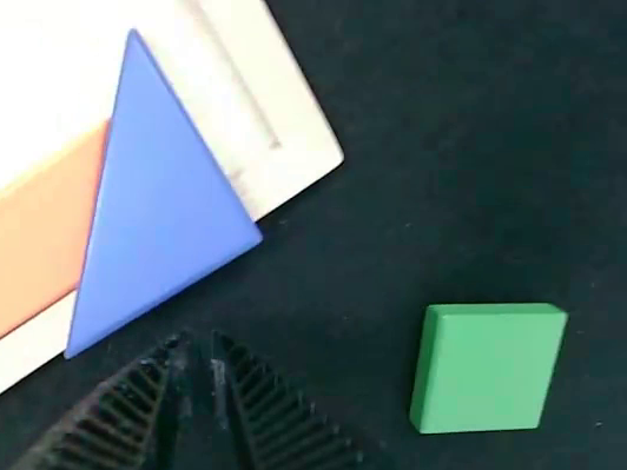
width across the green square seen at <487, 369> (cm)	3.7
